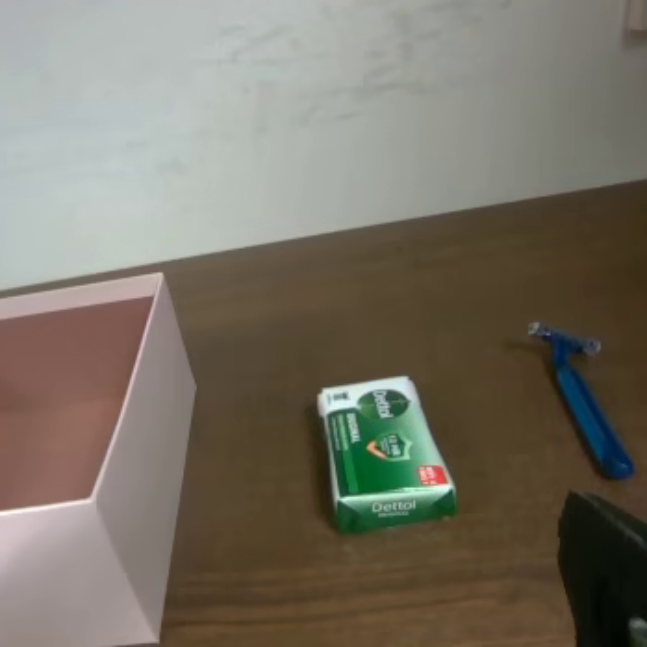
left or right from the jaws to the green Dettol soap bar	right
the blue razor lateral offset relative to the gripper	18.2 cm to the right
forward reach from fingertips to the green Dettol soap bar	16.0 cm
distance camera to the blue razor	29.3 cm
